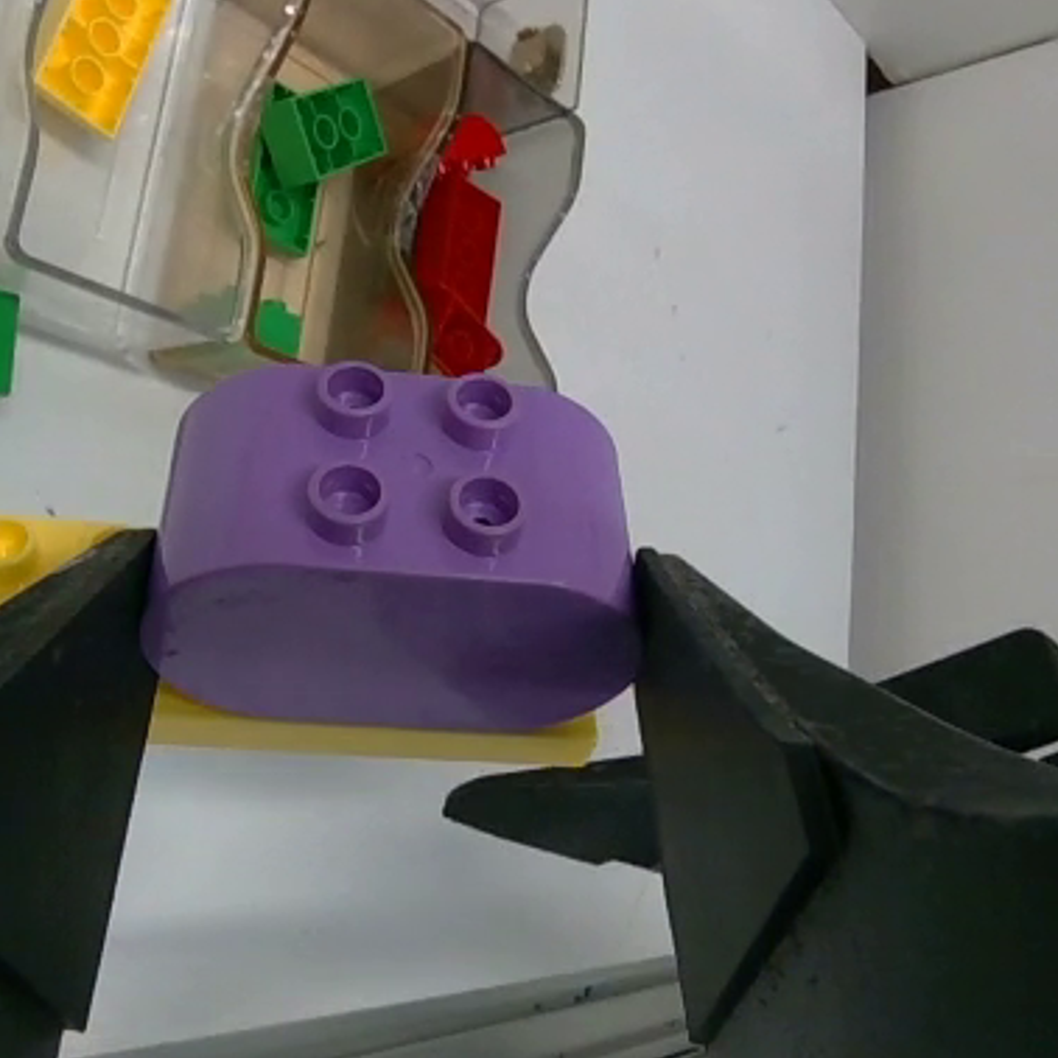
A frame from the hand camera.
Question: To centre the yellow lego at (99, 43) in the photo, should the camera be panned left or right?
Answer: left

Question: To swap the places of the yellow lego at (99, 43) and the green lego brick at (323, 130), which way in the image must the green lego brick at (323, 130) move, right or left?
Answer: left

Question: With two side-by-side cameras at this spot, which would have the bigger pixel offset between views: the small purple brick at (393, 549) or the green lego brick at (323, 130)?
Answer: the small purple brick

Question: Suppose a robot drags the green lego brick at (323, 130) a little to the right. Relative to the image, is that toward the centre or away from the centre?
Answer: toward the centre

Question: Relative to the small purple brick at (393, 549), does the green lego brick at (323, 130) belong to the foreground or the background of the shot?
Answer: the background

